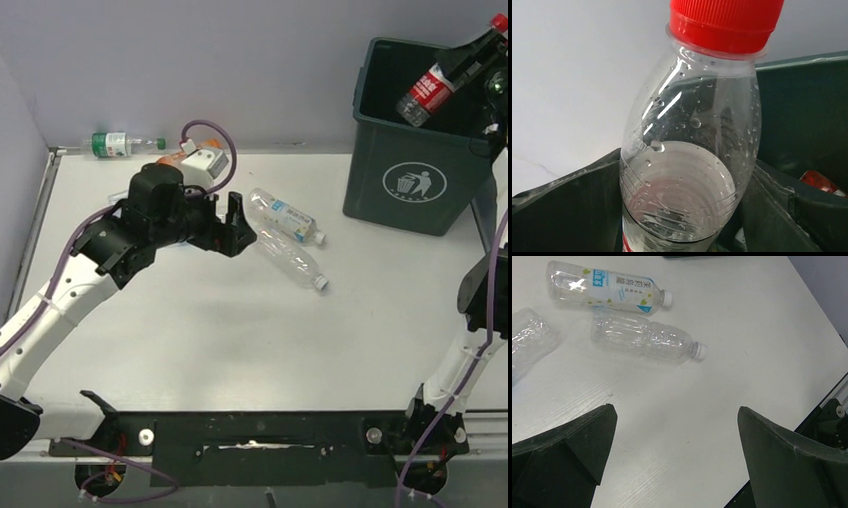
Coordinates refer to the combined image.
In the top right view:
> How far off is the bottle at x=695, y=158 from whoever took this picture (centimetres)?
9.8 cm from the camera.
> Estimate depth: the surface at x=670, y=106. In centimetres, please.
Maybe 9.8 cm.
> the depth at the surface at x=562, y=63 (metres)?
Depth: 0.443 m.
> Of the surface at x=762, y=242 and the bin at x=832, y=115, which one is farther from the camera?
The bin at x=832, y=115, by depth.
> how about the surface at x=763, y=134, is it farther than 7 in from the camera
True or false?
true
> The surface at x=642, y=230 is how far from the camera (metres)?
Its depth is about 0.106 m.
